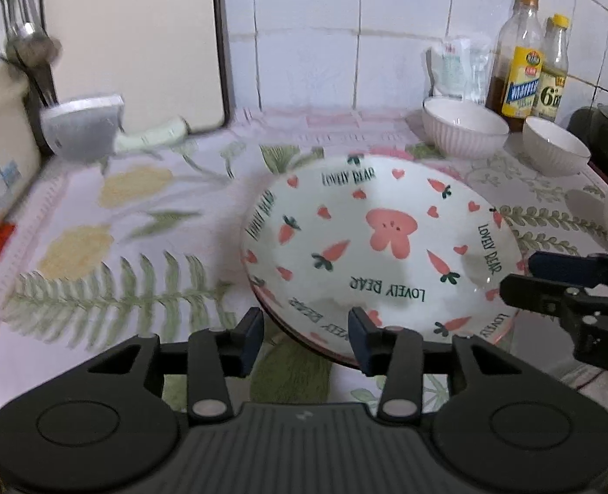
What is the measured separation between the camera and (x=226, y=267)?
0.26m

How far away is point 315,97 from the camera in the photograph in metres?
0.47

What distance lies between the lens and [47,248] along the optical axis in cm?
26.7

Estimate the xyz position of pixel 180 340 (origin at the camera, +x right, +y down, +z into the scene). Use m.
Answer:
(-0.086, 0.066, 0.210)

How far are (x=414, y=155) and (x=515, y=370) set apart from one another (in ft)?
1.17

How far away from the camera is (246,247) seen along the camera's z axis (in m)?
0.20

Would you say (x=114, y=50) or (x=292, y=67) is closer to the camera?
(x=114, y=50)

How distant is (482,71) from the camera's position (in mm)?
415

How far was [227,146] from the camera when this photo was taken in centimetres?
38.9

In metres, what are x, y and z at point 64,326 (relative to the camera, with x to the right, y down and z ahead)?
(-0.198, 0.067, 0.209)

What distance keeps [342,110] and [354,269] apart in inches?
13.71

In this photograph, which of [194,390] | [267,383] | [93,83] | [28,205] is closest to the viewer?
[194,390]

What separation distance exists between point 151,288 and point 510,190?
0.40 m

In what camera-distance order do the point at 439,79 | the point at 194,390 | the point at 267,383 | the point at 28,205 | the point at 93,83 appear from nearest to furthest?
the point at 194,390 < the point at 267,383 < the point at 28,205 < the point at 93,83 < the point at 439,79

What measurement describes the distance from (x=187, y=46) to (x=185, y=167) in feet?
0.54

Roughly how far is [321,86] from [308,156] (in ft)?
0.54

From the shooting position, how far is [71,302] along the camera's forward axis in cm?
22.5

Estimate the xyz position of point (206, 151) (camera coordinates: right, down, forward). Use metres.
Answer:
(-0.122, -0.120, 0.384)

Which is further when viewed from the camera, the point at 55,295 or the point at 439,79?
the point at 439,79

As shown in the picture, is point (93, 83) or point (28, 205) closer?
point (28, 205)

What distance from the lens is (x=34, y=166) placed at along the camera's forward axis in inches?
13.96

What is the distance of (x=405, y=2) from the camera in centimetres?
35.9

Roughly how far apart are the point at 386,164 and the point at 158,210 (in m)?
0.23
